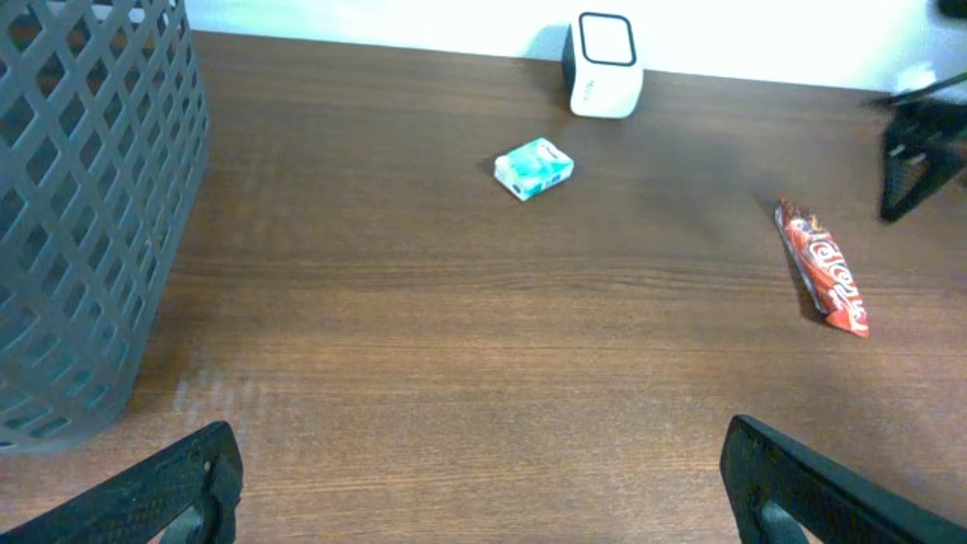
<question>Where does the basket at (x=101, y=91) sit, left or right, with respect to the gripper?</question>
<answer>Left.</answer>
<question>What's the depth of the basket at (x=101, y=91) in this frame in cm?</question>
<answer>27.7 cm.</answer>
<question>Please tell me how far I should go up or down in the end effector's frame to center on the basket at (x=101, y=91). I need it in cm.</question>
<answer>Up by 4.3 cm.</answer>
